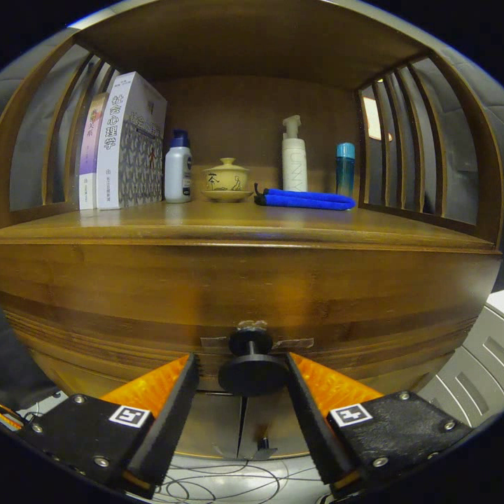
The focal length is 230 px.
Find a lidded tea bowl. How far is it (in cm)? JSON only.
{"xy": [227, 180], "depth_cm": 32.6}
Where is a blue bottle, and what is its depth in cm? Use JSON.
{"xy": [345, 168], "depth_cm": 33.7}
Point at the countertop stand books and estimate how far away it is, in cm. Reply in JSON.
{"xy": [121, 143], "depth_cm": 22.8}
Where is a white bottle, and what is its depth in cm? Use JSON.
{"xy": [178, 171], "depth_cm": 31.3}
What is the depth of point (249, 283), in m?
0.13
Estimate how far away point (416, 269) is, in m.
0.13
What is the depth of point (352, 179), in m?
0.35
